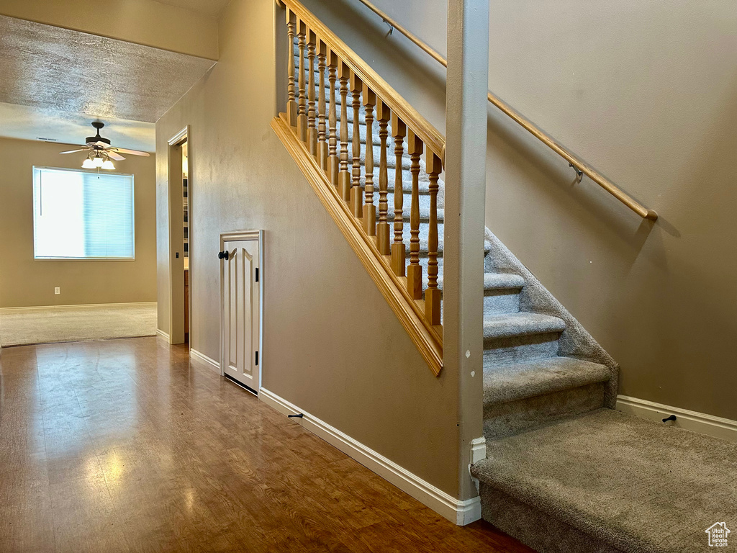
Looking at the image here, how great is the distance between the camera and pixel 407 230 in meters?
3.02

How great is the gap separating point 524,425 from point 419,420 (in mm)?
520

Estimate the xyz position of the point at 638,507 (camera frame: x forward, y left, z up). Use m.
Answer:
(1.58, -0.82, -0.70)

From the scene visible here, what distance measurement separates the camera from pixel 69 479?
2248mm

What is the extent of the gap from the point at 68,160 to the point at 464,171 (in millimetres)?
9248

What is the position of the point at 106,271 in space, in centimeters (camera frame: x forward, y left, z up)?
(951, 481, 10)

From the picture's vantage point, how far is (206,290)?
4691 millimetres

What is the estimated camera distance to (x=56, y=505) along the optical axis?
2.02 meters

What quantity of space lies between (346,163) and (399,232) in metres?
0.62

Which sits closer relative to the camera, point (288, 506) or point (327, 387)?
point (288, 506)

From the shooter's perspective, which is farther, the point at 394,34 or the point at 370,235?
the point at 394,34

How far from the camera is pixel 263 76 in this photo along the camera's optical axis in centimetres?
351

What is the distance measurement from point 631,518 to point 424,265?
1530 millimetres

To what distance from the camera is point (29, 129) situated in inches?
310

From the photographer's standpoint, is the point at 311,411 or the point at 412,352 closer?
the point at 412,352

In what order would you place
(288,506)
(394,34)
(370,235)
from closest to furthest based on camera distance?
(288,506), (370,235), (394,34)

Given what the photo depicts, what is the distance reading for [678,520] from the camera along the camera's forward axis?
59.2 inches

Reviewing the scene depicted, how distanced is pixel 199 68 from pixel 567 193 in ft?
10.9

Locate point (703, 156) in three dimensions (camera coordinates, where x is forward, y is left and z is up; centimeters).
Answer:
(227, -147, 52)

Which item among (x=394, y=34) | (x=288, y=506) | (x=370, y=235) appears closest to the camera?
(x=288, y=506)

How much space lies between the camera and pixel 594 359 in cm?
269

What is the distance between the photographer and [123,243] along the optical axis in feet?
31.7

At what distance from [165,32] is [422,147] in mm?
3008
